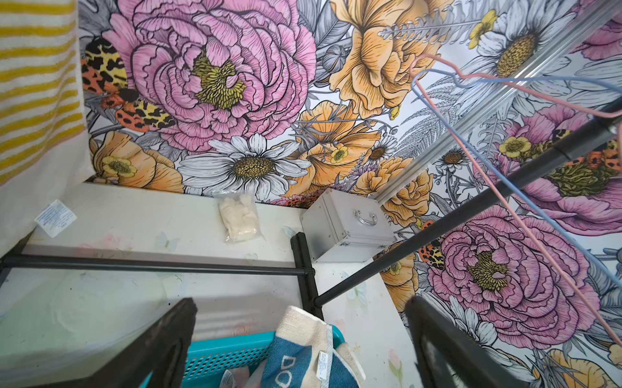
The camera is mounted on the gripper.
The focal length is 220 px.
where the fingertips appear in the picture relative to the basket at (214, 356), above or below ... Above.
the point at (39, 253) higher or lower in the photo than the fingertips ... Higher.
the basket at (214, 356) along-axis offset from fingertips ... 123 mm.
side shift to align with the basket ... Left by 134 mm.
